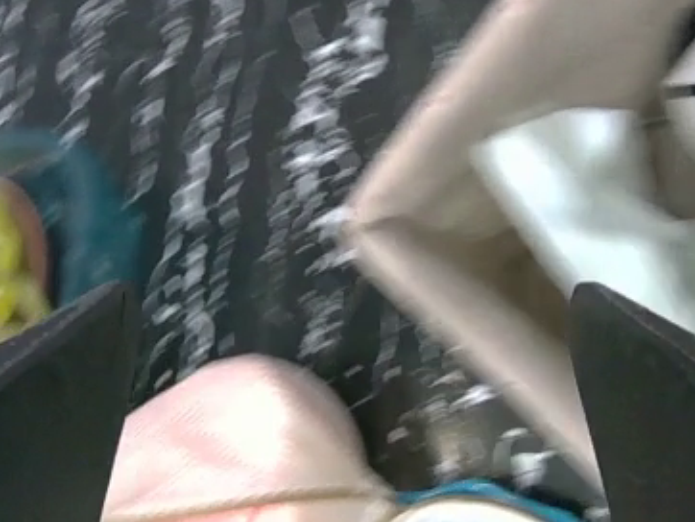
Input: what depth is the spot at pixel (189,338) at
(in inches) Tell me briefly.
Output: Roughly 22 in.
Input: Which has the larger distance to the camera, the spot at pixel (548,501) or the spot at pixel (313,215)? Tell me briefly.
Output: The spot at pixel (313,215).
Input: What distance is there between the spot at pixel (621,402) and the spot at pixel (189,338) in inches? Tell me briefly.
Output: roughly 18 in
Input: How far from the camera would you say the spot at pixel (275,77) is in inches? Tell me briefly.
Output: It's roughly 22 in from the lens.
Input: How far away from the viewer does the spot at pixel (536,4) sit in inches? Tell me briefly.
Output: It's roughly 11 in from the lens.
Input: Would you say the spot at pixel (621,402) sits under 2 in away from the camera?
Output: No.
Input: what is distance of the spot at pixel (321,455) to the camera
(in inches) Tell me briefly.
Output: It's 16 in away.
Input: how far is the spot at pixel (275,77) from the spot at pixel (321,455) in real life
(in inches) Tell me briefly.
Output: 11 in or so.
